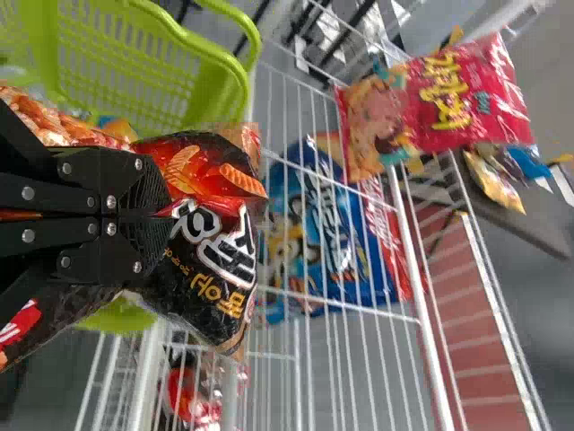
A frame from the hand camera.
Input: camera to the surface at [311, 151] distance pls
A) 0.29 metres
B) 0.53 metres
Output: B
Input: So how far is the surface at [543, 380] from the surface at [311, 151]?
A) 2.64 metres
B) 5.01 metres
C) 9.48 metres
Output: A
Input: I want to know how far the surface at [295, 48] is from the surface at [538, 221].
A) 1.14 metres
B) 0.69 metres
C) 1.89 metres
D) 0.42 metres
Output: C
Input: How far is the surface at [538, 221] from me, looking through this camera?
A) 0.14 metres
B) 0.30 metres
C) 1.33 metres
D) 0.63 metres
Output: C
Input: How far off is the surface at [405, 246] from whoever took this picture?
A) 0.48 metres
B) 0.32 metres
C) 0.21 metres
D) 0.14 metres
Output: A
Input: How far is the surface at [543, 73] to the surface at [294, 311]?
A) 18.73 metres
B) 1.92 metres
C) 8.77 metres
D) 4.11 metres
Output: B
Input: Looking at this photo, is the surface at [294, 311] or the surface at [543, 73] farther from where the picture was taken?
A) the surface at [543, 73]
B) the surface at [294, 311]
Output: A
